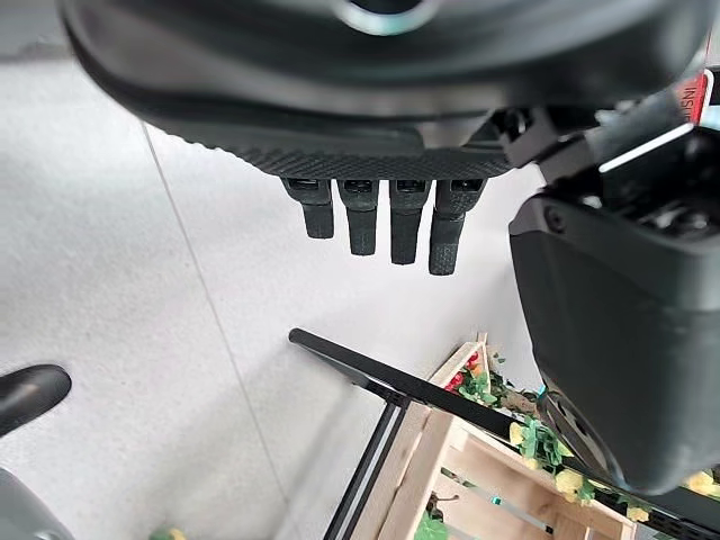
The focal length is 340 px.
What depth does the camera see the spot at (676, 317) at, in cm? ~4.7 centimeters
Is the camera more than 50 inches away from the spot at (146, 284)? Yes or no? No
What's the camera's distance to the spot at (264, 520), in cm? ~75.7 centimeters
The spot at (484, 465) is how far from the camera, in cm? ~50.7 centimeters
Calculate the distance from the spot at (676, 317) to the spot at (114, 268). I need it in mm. ~582 millimeters
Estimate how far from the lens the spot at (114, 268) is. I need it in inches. ~18.4 inches
